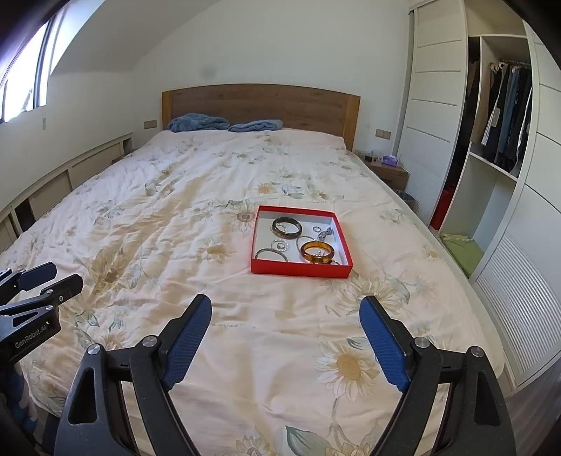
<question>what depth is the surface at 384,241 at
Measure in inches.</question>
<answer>20.9 in.</answer>
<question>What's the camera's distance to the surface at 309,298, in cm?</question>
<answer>38.6 cm.</answer>
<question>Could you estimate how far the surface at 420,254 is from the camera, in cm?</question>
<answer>49.0 cm.</answer>
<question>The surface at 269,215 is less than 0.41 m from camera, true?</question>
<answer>No.</answer>
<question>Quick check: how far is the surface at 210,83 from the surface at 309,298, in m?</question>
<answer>2.066 m.</answer>
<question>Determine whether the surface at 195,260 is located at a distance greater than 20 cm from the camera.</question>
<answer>Yes.</answer>
